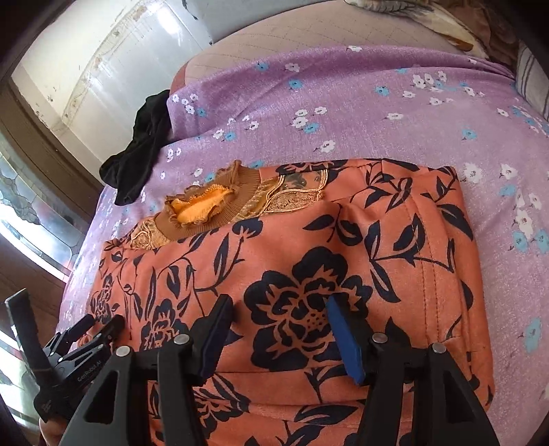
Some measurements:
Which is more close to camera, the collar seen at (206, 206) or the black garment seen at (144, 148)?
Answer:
collar
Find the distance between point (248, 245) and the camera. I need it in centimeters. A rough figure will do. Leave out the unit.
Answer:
13
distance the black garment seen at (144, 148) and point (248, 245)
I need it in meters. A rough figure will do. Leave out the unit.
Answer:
0.49
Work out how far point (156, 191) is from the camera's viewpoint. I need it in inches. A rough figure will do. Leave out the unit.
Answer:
14
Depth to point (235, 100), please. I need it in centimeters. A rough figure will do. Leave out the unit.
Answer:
35
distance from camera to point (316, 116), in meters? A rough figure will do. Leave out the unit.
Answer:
0.25
